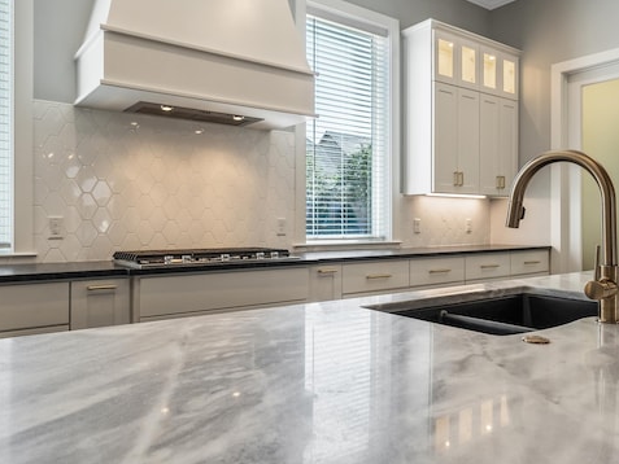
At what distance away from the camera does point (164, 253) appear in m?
2.55

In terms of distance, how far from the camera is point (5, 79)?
8.57ft

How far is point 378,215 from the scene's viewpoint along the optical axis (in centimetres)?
400

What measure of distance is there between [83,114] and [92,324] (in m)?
1.14

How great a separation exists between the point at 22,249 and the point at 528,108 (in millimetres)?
3882

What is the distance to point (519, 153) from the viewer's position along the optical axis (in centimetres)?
449

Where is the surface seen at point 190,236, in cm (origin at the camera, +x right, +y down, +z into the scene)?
(-68, 3, 305)

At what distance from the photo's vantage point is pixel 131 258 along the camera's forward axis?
2.51m

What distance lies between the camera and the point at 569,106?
424 centimetres

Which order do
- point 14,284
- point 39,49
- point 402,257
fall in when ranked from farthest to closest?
point 402,257
point 39,49
point 14,284

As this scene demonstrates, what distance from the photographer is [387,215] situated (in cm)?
400

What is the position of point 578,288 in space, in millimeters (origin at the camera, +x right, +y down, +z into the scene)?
(817, 172, 1597)

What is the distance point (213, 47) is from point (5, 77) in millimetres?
1016

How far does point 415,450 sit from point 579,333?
2.13ft

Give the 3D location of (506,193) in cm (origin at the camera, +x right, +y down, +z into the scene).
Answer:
(163, -32, 435)

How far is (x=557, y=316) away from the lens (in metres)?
1.57

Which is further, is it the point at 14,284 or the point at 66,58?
the point at 66,58

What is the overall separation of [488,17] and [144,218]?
361 cm

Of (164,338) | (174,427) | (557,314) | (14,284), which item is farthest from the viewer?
(14,284)

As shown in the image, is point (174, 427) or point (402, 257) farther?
point (402, 257)

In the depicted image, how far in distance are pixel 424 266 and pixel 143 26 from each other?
6.89 ft

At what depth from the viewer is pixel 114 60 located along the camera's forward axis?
7.59 ft

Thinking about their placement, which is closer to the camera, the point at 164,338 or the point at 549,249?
the point at 164,338
